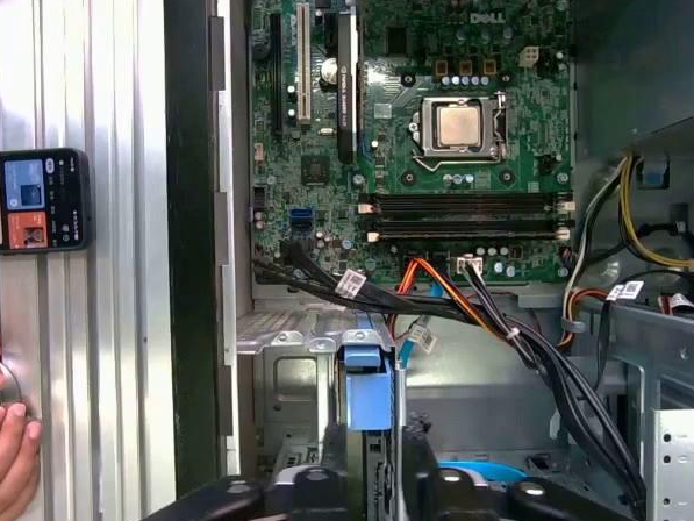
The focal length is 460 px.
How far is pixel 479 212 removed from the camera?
0.346 meters

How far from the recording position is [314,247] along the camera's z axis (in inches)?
13.66

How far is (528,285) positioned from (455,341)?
7.2cm

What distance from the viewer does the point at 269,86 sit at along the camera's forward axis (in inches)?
13.65

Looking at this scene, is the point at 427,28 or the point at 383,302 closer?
the point at 383,302

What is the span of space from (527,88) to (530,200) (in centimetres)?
8.6

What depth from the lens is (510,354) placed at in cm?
37.2

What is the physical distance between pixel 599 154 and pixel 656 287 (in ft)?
0.392

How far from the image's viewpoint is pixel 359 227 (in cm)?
33.9

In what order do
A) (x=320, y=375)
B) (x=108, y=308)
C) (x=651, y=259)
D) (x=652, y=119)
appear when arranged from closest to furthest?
(x=320, y=375), (x=652, y=119), (x=651, y=259), (x=108, y=308)

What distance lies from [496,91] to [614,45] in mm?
80

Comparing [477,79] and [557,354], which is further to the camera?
[477,79]

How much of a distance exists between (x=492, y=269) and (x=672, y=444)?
16.7 cm

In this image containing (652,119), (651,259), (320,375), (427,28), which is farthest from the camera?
(427,28)

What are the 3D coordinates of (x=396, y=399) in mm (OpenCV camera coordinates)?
(24, 67, 222)

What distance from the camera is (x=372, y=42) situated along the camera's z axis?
13.73 inches

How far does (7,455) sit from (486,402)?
14.81 inches

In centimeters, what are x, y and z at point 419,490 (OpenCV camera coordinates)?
(1.8, 5.7, 11.3)

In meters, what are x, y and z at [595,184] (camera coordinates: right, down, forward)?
(0.197, -0.060, 0.361)

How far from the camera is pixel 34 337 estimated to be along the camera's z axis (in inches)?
14.61

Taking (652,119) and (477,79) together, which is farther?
(477,79)

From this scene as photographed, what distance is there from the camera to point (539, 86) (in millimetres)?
350

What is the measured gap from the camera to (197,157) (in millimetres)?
194
